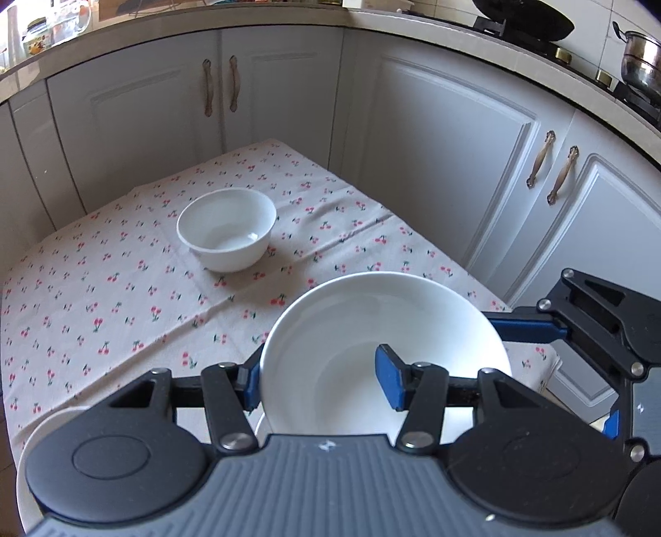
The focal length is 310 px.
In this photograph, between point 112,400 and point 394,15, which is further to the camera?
point 394,15

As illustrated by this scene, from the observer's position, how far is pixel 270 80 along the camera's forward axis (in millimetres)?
655

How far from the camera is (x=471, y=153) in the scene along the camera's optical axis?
24.71 inches

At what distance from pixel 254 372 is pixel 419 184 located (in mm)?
792

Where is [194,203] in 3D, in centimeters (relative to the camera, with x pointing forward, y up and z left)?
(32.3, 8.3, 15.4)

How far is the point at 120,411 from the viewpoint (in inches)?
2.41

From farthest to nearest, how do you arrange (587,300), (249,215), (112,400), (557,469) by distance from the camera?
(249,215), (587,300), (112,400), (557,469)

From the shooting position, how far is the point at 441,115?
2.073 feet

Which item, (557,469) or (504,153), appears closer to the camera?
(557,469)

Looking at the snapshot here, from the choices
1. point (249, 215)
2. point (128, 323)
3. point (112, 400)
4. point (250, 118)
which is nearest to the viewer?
point (112, 400)

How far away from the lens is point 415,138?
723 millimetres

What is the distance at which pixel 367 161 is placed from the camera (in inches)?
35.18

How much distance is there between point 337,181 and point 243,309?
0.265 metres

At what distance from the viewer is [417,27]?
0.486 meters

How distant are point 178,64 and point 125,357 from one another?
22.97 inches

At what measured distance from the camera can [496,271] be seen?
71.6 centimetres

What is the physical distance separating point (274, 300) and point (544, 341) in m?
0.247

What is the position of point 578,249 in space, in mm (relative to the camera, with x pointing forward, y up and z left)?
(502, 58, -544)

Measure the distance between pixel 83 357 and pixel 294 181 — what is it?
377 millimetres

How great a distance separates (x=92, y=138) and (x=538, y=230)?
978 mm

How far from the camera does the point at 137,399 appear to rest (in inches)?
2.97

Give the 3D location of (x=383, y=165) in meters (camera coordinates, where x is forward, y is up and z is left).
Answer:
(0.855, 0.323, -0.163)
